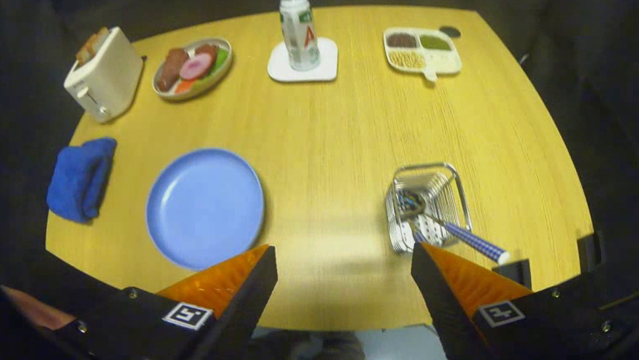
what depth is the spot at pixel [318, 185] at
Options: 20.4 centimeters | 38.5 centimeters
38.5 centimeters
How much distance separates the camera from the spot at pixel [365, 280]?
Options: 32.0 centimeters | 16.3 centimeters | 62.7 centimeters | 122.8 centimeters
32.0 centimeters
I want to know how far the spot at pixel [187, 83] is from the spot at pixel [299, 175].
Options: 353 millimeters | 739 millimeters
353 millimeters
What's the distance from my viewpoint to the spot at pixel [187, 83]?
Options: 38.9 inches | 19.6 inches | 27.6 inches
19.6 inches
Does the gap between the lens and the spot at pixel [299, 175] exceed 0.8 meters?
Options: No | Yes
No
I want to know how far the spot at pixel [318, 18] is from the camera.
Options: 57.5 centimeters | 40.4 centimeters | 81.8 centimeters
57.5 centimeters
